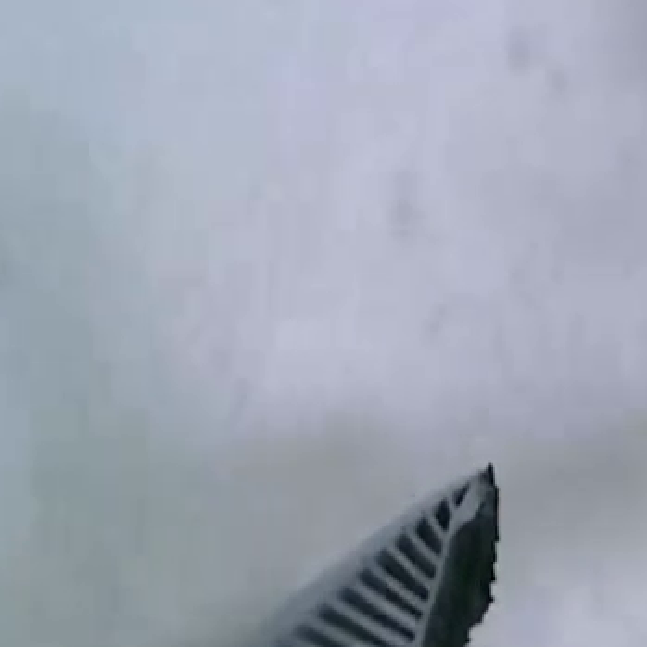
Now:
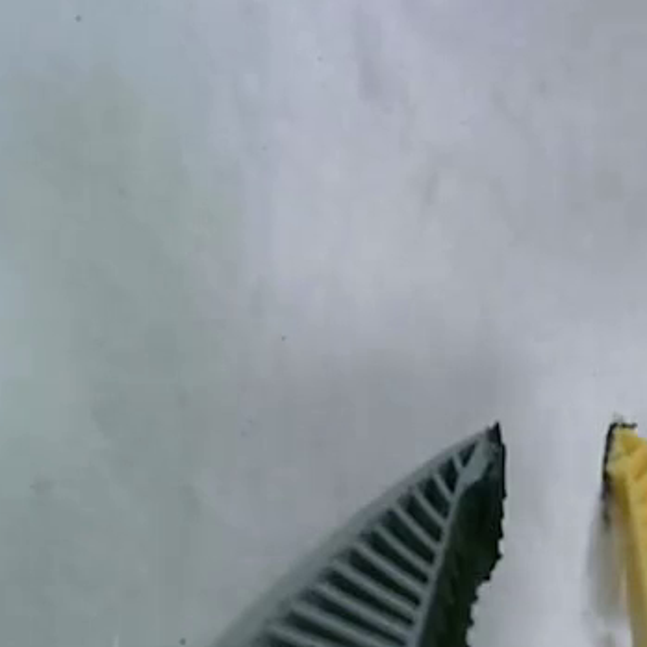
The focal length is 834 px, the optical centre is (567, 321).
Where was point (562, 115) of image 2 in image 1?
[570, 287]
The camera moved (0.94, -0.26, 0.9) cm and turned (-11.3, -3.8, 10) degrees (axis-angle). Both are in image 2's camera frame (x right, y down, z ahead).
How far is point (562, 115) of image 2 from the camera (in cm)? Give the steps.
Match in image 1: (570, 287)
Lens distortion: small
Without the rotation = (570, 287) rotated by (11.3, 3.8, -10) degrees = (605, 114)
Parallax in x = 605 - 562 = 43 px
Pixels from centre = 605 - 567 = 38 px
Depth = (focal length · move right - pixels from centre · move ahead) / parallax = (834 · 0.94 - 38 · 0.9) / 43 = (783.96 - 34.2) / 43 = 749.76 / 43 = 17.4 cm
